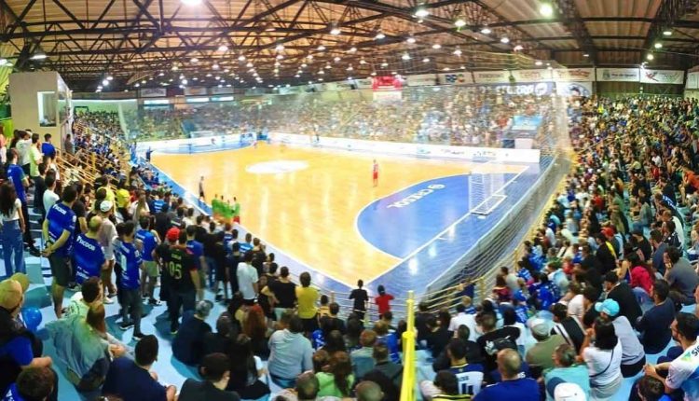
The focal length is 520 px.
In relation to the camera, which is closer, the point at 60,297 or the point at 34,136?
the point at 60,297

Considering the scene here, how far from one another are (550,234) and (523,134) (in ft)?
66.2

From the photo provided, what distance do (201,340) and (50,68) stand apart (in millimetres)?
35929

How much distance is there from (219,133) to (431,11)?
38392 millimetres

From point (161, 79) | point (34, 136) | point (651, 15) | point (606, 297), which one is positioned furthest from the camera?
point (161, 79)

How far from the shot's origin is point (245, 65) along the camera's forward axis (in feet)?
142

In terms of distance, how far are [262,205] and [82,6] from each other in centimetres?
1023

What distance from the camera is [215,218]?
1877cm

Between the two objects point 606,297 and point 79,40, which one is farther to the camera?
point 79,40

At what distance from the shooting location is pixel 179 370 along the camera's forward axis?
5.68m

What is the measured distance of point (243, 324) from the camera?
5473mm

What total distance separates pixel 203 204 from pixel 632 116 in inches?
857

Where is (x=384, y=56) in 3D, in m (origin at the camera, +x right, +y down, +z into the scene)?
(2.56, -10.55, 38.22)

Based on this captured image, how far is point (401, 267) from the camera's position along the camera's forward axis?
15.1m

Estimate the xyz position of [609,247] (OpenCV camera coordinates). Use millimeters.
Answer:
(4028, 728, 8062)

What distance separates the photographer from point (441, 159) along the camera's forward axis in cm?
3484

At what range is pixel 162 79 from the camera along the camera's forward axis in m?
52.0

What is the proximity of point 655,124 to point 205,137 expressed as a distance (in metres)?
40.3

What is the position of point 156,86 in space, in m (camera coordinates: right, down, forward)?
(-20.93, -12.36, 56.44)

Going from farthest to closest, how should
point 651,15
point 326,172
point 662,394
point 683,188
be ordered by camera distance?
point 326,172
point 651,15
point 683,188
point 662,394

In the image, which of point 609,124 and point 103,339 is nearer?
point 103,339

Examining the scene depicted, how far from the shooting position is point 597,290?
20.7 ft

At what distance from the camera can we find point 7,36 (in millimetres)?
17266
